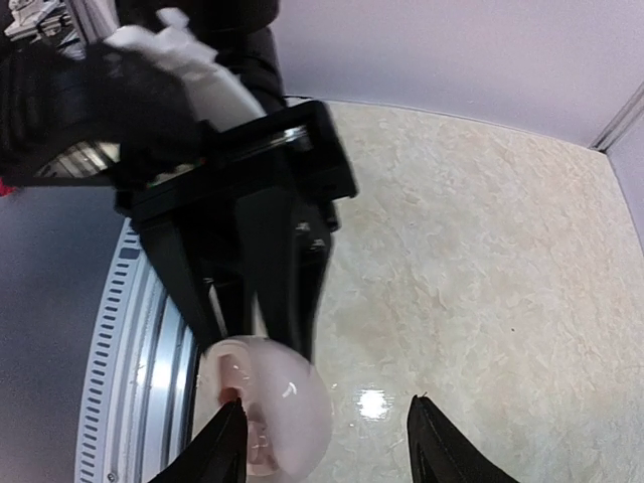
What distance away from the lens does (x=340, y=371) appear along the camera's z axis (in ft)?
1.11

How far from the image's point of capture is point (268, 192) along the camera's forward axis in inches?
4.32

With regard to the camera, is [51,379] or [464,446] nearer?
[464,446]

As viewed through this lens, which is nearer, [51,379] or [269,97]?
[269,97]

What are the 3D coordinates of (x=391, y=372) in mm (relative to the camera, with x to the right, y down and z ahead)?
(72, 140, 340)

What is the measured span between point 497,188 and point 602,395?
13.38 inches

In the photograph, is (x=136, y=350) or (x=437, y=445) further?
(x=136, y=350)

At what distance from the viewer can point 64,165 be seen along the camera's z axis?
2.50 inches

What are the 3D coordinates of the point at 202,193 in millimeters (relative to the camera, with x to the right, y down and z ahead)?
(-43, -16, 116)

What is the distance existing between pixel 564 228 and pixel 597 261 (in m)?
0.08

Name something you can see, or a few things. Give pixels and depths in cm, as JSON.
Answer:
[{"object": "case", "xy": [270, 410], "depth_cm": 8.9}]

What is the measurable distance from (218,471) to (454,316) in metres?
0.35

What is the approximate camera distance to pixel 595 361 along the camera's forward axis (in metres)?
0.35

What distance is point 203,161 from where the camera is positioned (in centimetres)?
12.0

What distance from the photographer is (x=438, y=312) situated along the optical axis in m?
0.37

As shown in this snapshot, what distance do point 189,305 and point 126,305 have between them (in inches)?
11.75

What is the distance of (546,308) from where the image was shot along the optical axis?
380 mm

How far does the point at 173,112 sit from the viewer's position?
0.07 metres
